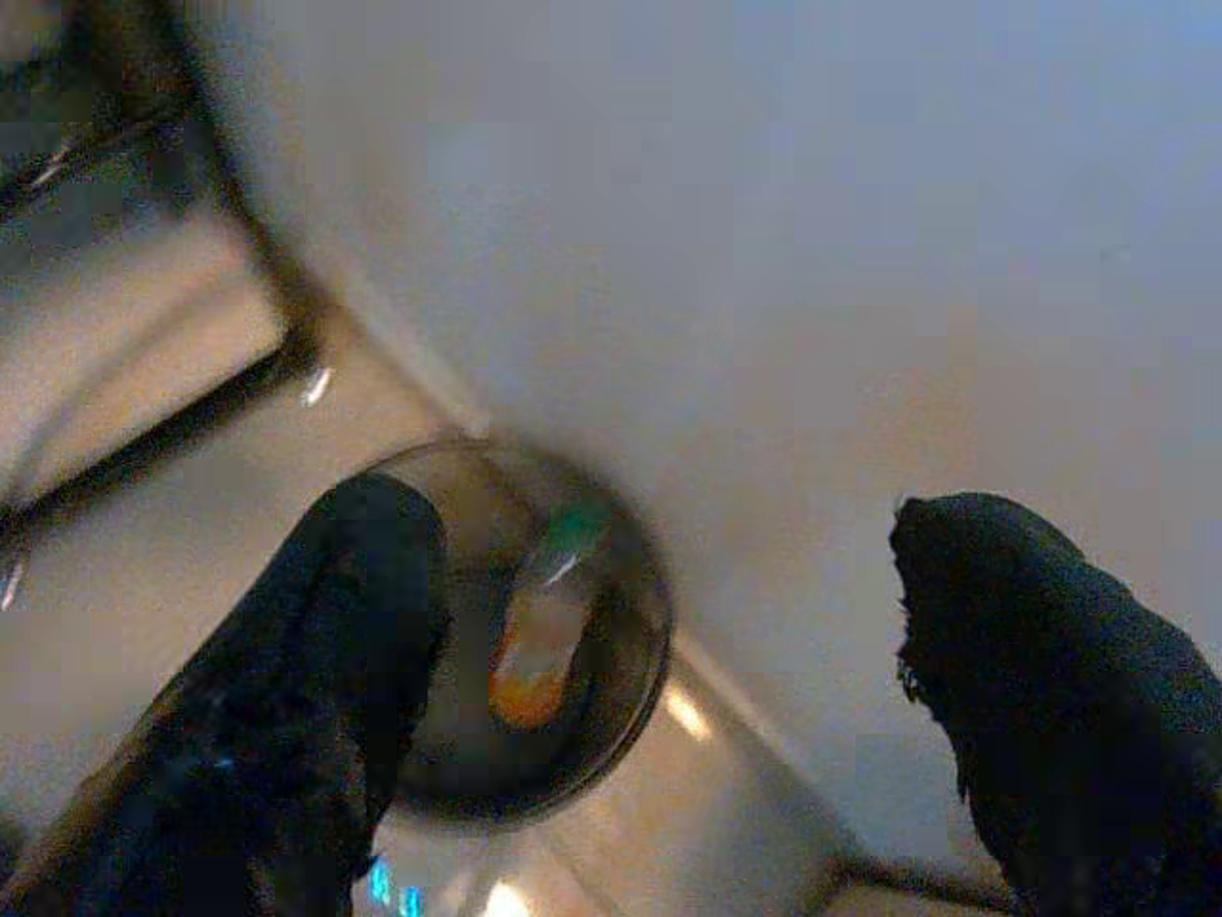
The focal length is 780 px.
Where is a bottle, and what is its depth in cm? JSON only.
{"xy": [554, 587], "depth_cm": 58.7}
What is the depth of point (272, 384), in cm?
83.1
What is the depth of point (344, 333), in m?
0.818
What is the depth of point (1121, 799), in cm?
6.2
